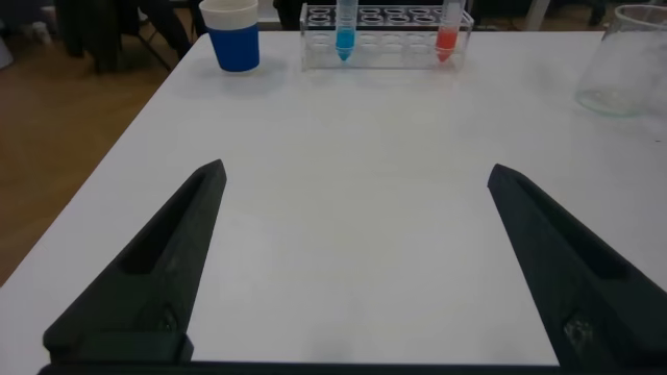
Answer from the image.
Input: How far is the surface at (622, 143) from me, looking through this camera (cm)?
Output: Estimated at 36.9 centimeters.
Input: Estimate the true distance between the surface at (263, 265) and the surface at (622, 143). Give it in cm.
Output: It comes to 40.7 centimeters.
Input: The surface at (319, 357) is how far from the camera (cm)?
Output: Somewhere near 21.0 centimeters.
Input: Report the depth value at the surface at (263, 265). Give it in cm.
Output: 25.8 centimeters.
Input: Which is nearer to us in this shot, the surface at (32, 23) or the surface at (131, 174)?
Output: Closer: the surface at (131, 174)
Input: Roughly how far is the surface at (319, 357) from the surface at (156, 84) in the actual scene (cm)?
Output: About 217.0 centimeters.
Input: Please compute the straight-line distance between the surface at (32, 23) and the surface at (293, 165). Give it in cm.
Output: roughly 330.8 centimeters
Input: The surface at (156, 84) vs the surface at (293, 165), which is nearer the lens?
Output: Looks like the surface at (293, 165).
